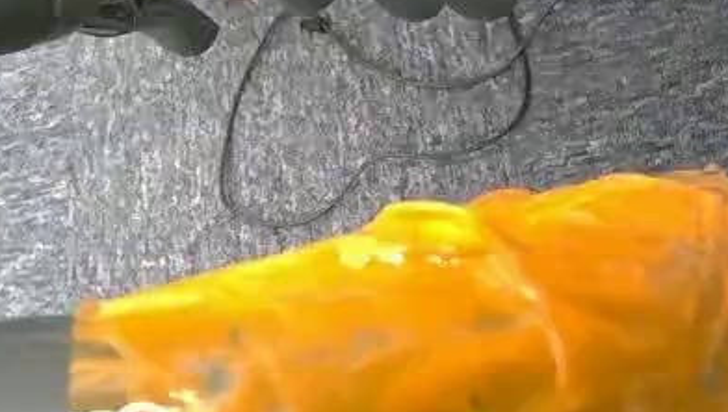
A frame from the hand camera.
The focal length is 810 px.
The depth of pixel (639,17) is 66.5 cm.
The estimated depth of pixel (461,186) from the camera is 67.7 cm.
The distance from pixel (283,153) to pixel (292,180) is 3.1 cm.
Relative to the camera, pixel (283,153) sits at a depth of 75.1 cm.
